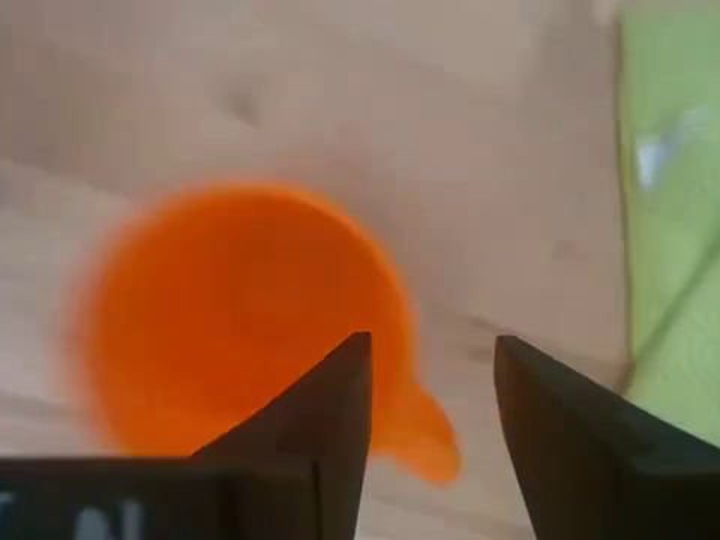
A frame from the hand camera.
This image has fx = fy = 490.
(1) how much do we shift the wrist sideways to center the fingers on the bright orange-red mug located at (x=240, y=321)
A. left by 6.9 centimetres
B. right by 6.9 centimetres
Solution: A. left by 6.9 centimetres
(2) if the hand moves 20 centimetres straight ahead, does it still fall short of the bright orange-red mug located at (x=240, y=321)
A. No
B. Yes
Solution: A. No
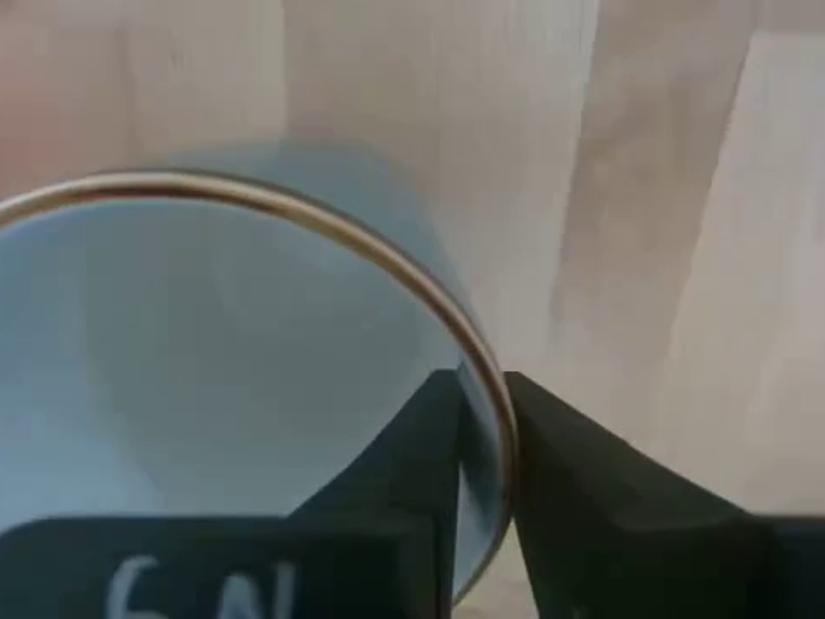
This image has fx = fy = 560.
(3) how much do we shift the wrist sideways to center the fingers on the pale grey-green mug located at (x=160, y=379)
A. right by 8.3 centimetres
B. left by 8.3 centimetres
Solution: B. left by 8.3 centimetres
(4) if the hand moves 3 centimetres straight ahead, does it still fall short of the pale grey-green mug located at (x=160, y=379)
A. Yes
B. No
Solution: A. Yes
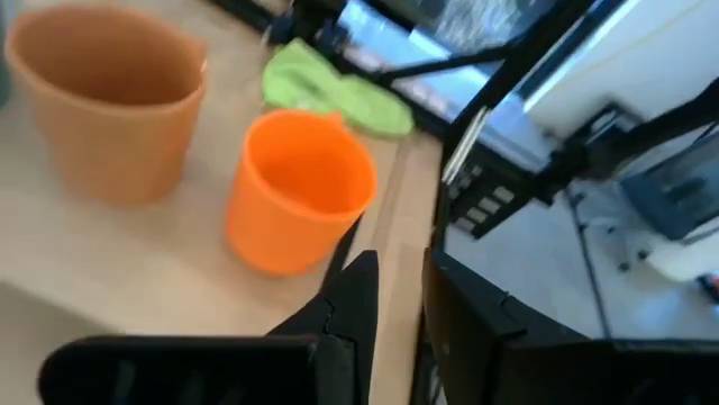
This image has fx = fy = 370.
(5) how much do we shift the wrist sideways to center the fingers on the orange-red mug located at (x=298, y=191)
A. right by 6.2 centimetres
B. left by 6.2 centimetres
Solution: B. left by 6.2 centimetres
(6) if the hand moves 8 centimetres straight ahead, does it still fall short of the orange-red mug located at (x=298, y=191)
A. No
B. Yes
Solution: B. Yes
